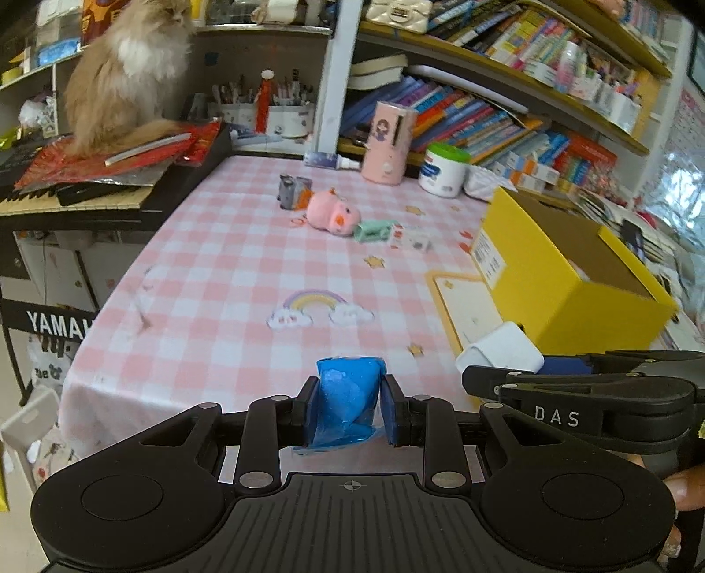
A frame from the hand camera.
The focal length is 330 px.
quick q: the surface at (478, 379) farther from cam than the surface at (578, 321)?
no
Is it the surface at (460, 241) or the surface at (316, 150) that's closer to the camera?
the surface at (460, 241)
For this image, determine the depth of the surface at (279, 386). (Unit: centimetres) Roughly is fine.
26 cm
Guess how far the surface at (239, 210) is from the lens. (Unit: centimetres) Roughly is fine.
46 cm
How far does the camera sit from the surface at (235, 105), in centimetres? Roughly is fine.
71 cm
